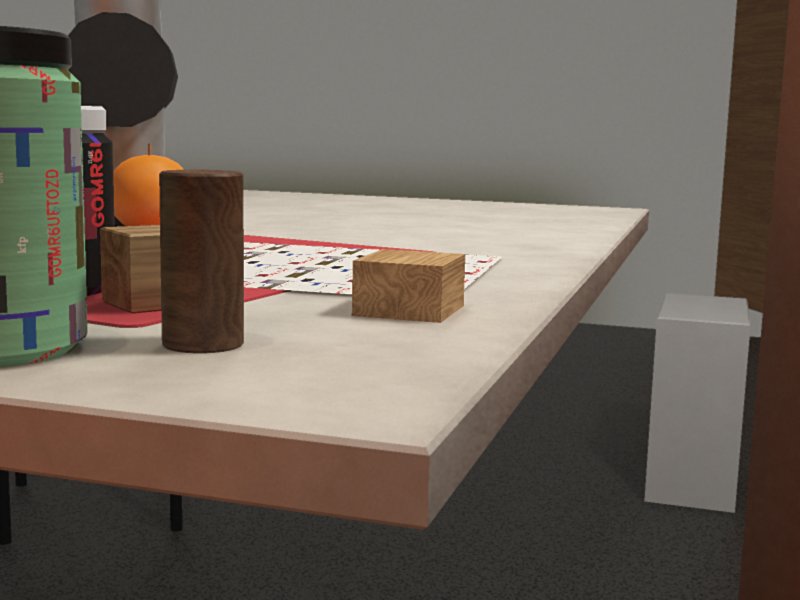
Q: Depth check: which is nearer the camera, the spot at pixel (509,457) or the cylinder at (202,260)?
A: The cylinder at (202,260).
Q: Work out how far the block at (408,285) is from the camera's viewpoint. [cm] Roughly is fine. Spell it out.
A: Fifty-four centimetres.
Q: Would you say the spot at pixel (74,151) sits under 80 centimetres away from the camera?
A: Yes.
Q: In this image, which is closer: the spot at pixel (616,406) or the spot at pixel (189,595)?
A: The spot at pixel (189,595).
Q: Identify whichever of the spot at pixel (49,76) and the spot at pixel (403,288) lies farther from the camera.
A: The spot at pixel (403,288).
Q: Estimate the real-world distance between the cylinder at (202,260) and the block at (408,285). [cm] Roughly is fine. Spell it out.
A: Thirteen centimetres.
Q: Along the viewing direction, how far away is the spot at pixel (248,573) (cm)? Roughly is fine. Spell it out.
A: Two hundred twenty-two centimetres.
